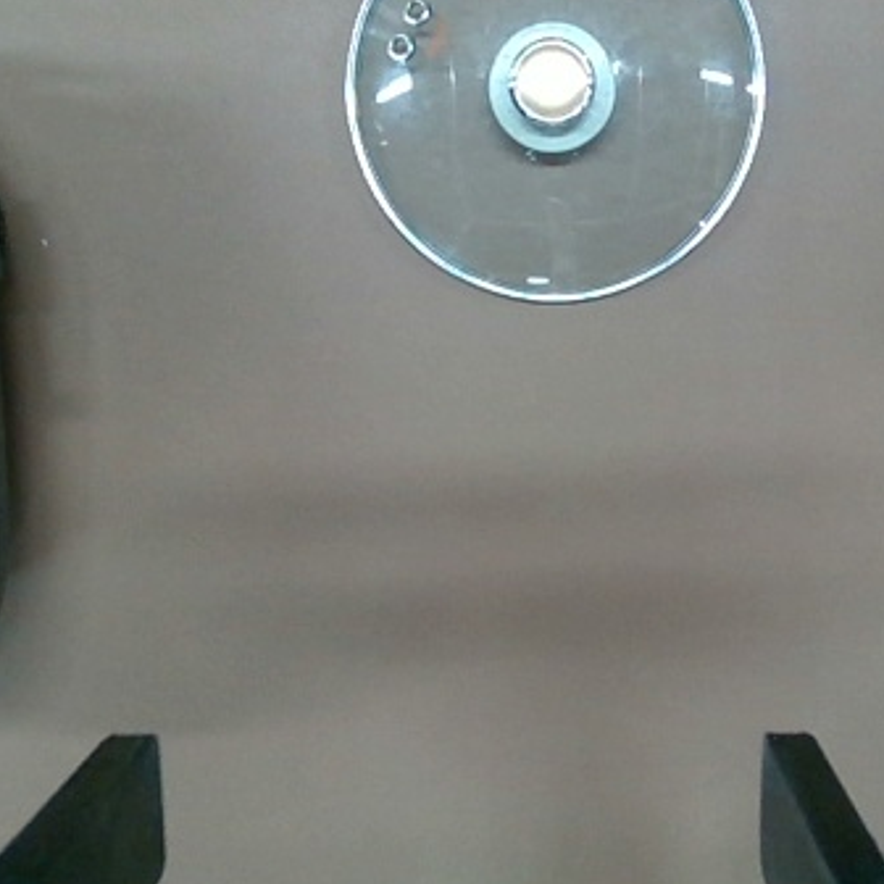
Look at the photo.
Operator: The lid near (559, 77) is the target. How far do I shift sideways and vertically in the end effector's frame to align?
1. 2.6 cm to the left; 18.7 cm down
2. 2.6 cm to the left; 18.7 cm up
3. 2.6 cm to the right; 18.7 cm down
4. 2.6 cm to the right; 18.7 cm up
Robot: 4.
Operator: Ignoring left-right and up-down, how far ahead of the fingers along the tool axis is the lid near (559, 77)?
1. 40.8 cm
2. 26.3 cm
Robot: 1.
